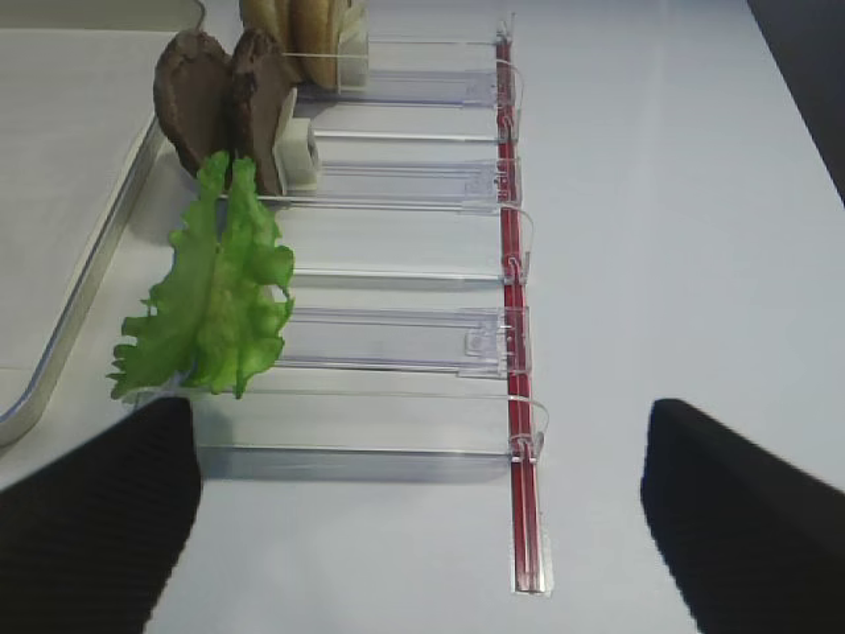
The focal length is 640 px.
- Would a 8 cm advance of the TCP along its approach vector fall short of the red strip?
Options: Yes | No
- Yes
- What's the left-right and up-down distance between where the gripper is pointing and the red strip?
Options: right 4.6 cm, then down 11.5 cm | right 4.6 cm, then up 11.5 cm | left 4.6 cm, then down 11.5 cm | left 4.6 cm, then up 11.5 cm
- right 4.6 cm, then down 11.5 cm
